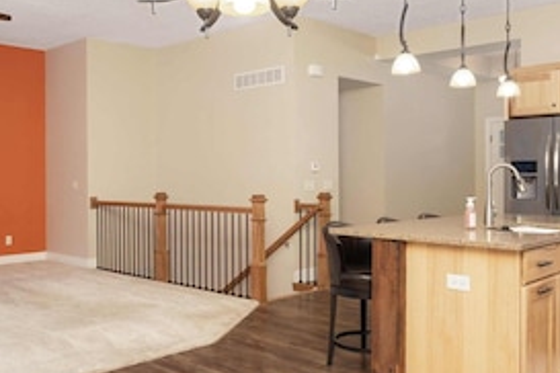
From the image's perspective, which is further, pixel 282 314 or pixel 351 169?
pixel 351 169

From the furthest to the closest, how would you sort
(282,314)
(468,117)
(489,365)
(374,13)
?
(468,117) → (374,13) → (282,314) → (489,365)

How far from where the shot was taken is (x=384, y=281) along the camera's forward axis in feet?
11.4

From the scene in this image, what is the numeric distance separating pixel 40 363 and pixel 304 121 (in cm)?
408

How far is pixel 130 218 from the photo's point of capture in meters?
7.50

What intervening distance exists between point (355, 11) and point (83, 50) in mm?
3633

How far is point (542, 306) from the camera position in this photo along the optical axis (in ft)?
10.7

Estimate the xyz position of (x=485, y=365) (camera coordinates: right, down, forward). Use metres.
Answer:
(1.05, 0.94, 3.16)

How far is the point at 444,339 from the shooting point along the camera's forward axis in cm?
331

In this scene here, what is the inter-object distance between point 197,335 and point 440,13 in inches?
178

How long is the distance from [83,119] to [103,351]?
14.1 feet

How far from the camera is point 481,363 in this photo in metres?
3.17

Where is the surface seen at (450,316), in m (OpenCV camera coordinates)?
(0.91, 0.71, 3.28)

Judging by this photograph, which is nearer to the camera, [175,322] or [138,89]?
[175,322]

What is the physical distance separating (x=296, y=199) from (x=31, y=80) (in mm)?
4363

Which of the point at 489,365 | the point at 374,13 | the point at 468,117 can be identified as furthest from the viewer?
the point at 468,117

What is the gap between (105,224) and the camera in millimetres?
7637

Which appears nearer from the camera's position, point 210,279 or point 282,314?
point 282,314

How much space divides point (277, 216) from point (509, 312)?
13.0ft

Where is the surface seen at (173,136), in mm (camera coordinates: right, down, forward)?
(-1540, -715, 8085)

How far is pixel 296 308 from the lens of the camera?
5671mm

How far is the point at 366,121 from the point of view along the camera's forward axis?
8.19 meters

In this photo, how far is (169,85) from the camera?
8.13 m
